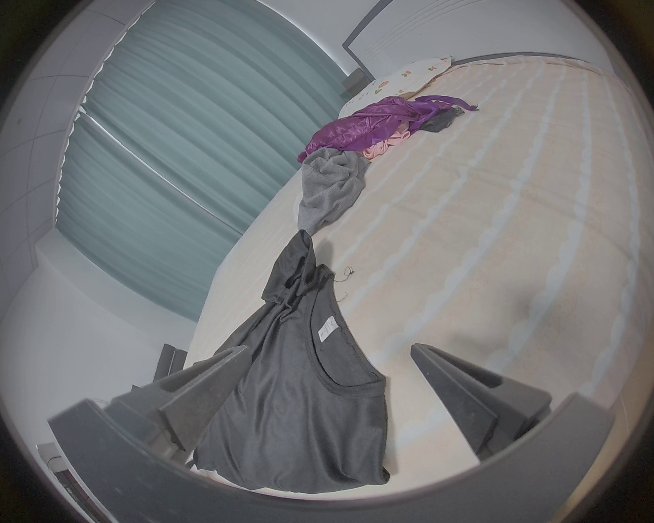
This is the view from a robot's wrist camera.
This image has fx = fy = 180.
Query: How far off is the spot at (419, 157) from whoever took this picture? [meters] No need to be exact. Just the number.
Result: 0.28
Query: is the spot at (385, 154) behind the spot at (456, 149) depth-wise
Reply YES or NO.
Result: YES
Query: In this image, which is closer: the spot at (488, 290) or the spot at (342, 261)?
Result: spot at (488, 290)
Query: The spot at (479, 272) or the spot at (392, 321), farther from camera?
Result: spot at (392, 321)
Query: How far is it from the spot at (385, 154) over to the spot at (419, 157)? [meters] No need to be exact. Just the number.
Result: 0.12
